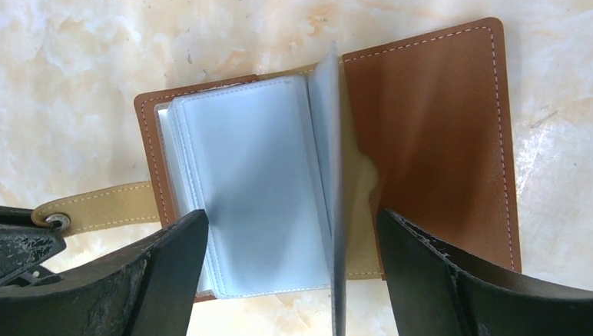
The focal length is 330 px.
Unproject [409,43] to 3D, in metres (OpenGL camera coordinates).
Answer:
(0.046, 0.050, -0.133)

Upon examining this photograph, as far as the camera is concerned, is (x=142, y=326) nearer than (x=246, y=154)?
Yes

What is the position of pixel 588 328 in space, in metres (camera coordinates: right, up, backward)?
(0.041, -0.023, -0.045)

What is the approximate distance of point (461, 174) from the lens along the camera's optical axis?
0.439 ft

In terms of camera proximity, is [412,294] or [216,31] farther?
[216,31]

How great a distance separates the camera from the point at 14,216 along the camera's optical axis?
5.74 inches

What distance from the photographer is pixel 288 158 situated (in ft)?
0.452

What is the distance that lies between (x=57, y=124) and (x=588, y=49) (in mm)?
281

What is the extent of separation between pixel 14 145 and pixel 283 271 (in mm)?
224

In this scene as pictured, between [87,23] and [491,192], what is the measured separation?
23.0 cm

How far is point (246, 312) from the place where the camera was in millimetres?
193

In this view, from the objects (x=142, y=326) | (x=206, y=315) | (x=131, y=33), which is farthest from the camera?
(x=206, y=315)

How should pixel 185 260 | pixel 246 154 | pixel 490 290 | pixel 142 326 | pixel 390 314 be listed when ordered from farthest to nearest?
1. pixel 390 314
2. pixel 246 154
3. pixel 185 260
4. pixel 142 326
5. pixel 490 290

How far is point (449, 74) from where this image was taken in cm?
12.9

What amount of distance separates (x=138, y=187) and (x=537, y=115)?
173 mm

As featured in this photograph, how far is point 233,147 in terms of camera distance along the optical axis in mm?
141

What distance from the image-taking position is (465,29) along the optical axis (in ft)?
0.415

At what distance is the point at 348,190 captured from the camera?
0.144m

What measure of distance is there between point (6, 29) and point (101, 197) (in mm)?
155

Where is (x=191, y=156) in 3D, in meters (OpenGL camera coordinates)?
(-0.045, 0.005, -0.144)

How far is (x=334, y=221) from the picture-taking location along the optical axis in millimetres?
140

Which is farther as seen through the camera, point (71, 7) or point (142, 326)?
point (71, 7)
